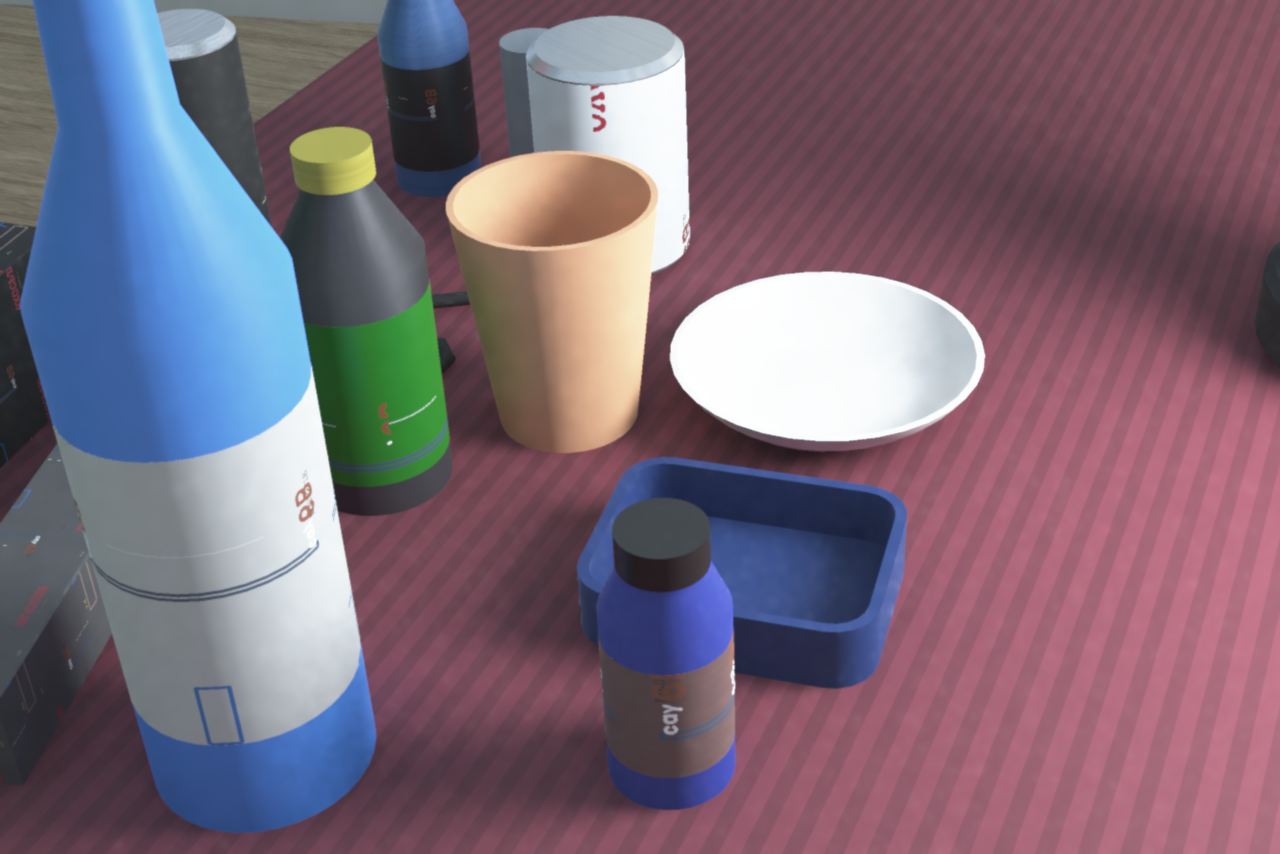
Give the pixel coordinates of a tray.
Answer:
(778, 564)

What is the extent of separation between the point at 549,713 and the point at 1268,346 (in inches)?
14.61

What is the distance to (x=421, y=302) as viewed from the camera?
67.4 cm

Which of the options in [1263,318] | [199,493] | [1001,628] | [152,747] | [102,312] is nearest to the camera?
[102,312]

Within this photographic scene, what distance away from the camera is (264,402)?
494 millimetres

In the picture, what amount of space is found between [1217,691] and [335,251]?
0.352 meters

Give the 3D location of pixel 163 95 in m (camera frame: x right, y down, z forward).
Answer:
(-0.125, -0.087, 0.459)

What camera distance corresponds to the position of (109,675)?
638 millimetres

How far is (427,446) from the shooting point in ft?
2.310

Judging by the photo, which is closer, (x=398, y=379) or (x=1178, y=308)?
(x=398, y=379)

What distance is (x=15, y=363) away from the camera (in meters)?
0.746

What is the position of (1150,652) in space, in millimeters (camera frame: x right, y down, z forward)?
(182, 80, 625)

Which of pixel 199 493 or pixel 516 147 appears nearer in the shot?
pixel 199 493

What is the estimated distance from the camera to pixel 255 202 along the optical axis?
833 mm

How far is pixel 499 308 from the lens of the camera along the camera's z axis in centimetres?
69.7

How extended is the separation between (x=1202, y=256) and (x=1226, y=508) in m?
0.203

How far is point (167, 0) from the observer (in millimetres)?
3722

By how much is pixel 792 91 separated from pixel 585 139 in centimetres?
25.6
